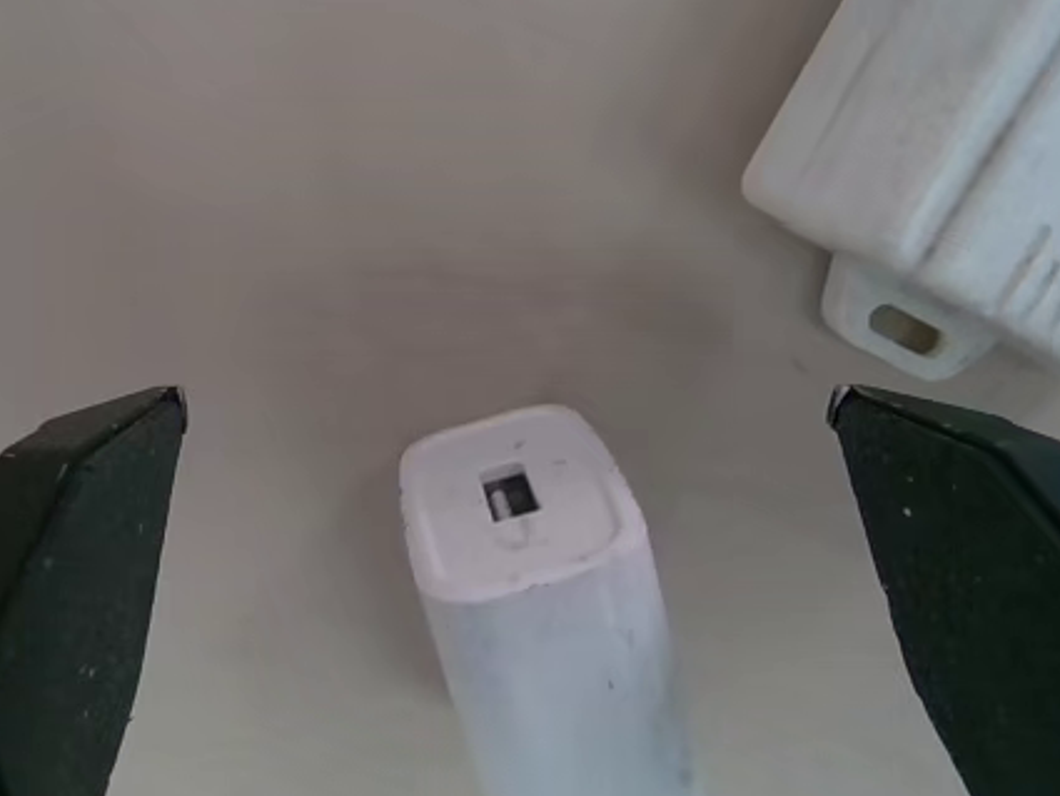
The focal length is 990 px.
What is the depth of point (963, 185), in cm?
9.6
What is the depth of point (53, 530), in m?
0.069
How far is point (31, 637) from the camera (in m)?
0.065
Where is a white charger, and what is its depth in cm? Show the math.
Pixel: (562, 657)
Endpoints: (457, 711), (673, 649)
Apparent size = √((673 - 457)² + (711 - 649)²) = 225 px
Actual size ≈ 2.4 cm
Depth = focal length · actual size / apparent size = 990 · 2.4 / 225 = 10.6 cm
